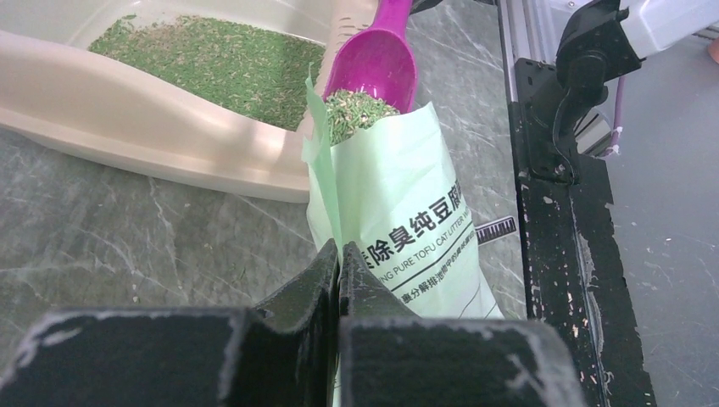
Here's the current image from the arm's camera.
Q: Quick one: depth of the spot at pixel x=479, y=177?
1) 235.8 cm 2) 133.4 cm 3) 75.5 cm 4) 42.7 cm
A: 4
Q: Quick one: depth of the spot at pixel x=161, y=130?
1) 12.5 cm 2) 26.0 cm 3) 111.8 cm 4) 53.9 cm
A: 2
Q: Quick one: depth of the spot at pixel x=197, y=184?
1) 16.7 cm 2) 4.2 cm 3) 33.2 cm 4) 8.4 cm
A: 3
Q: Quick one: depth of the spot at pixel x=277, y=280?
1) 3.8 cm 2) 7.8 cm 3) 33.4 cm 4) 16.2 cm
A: 3
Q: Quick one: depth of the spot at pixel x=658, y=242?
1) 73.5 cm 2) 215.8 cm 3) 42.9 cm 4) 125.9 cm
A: 3
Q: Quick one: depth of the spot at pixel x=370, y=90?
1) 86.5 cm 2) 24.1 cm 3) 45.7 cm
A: 2
